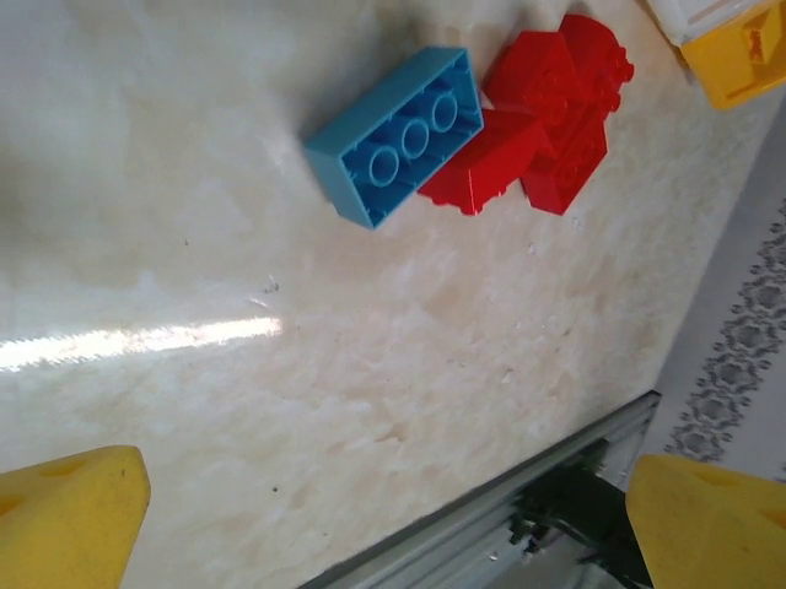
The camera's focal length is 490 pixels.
[request] To slide the loose blue brick at (x=399, y=134) away from the loose red bricks at (x=536, y=125), which way should I push it, right or left, from the camera's view?
[reply] Left.
[request] Suppose two copies of the yellow bin at (x=737, y=55) slid sideways at the same speed in opposite directions. Which way, right or left, is the one that exits the photo first going?
[reply] Right.
[request] Which way would a fan aimed from the loose blue brick at (x=399, y=134) at the loose red bricks at (x=536, y=125) push the air, left or right as seen by the camera?
[reply] Right.
